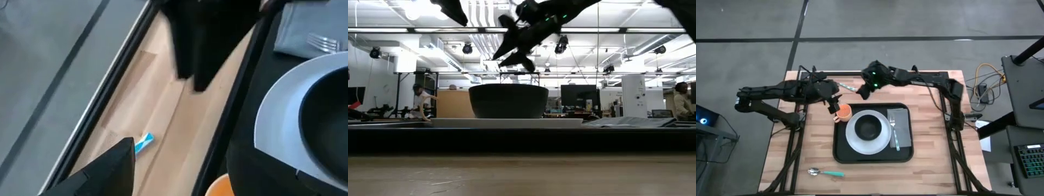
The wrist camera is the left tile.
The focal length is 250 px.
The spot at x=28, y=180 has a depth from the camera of one hundred forty-seven centimetres.
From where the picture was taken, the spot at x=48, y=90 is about one hundred seventy-five centimetres away.
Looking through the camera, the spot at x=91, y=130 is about forty-six centimetres away.
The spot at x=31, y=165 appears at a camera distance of one hundred fifty-one centimetres.
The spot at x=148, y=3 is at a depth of fifty-four centimetres.
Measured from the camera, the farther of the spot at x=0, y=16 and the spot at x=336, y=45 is the spot at x=0, y=16.
